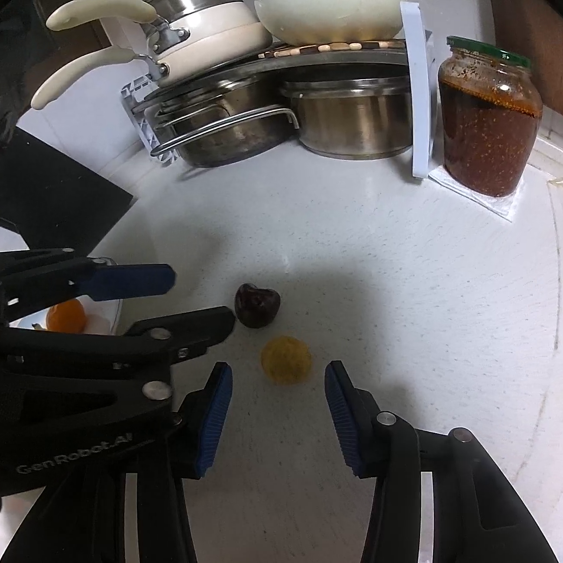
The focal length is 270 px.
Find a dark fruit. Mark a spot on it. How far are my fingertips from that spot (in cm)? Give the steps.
Where the fingertips would meet: at (279, 371), depth ≈ 12.9 cm
Dark fruit: at (257, 305), depth ≈ 15.7 cm
Ahead = object depth − fingertip depth = 15.7 − 12.9 = 2.8 cm
Right of the fingertips ≈ -1.3 cm
Down from the fingertips ≈ -3.2 cm
Distance = √(ahead² + right² + down²) = √(2.8² + (-1.3)² + (-3.2)²) = 4.4 cm
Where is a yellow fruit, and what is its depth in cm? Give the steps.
Pixel: (286, 360)
Opposite edges: (260, 360), (311, 360)
Span in pixels = 311 − 260 = 51 px
Real span ≈ 2.7 cm
Distance from the camera = focal length × real span / span in pixels = 270 × 2.7 / 51 = 14.3 cm
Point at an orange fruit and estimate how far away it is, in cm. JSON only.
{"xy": [65, 317], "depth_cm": 19.3}
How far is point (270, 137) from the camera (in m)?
0.303
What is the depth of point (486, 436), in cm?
9.5
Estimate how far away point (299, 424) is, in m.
0.132
